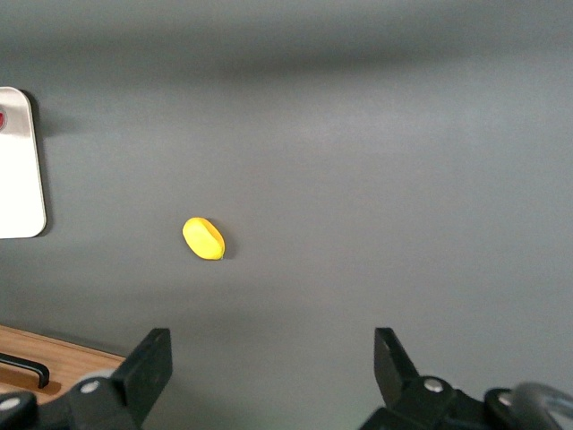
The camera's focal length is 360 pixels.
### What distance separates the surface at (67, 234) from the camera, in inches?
Estimated at 24.5in.

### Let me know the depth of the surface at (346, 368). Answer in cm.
That's 64.7cm.

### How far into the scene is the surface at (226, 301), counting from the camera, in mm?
About 629mm.

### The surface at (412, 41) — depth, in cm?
55.5cm, roughly.

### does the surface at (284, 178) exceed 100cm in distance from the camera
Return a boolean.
False

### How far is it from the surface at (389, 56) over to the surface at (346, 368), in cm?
Close to 53.8cm.

